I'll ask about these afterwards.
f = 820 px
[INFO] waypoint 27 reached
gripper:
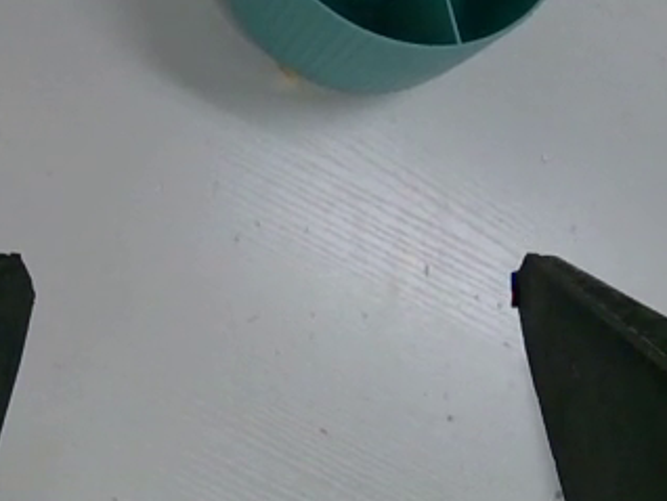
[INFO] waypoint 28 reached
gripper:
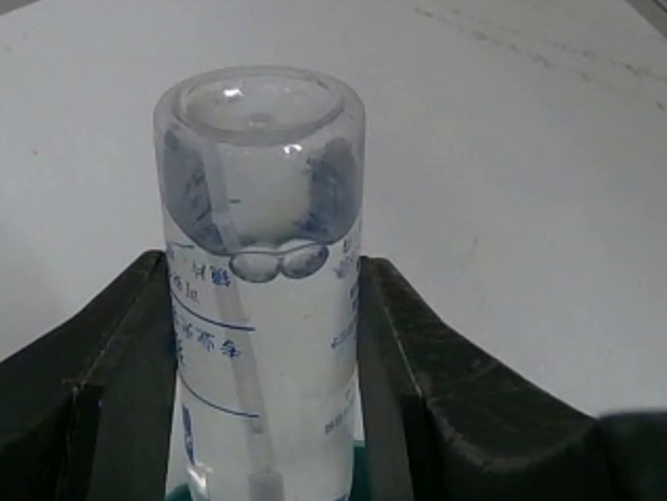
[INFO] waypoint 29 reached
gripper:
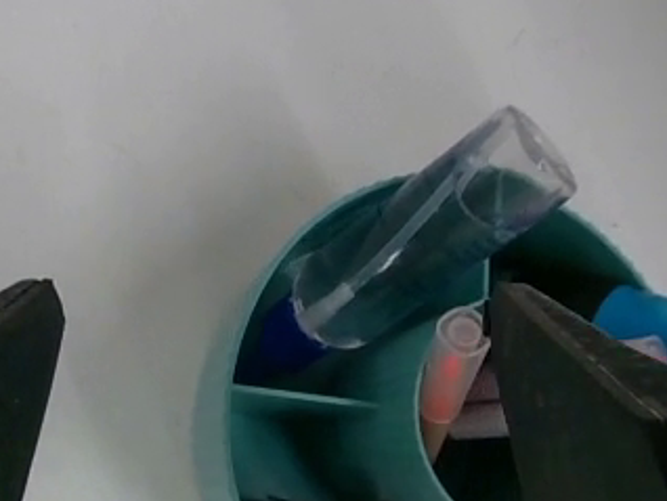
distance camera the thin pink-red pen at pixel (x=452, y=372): 22.5 centimeters.
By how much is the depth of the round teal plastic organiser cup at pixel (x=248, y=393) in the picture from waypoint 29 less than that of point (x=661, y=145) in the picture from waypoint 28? 14.0 centimeters.
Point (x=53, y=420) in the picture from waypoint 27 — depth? 35.5 centimeters.
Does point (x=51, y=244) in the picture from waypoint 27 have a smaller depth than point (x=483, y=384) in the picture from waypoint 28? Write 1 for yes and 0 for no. 0
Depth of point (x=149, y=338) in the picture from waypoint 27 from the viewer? 37.1 centimeters.
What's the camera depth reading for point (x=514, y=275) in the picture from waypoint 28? 33.3 centimeters.
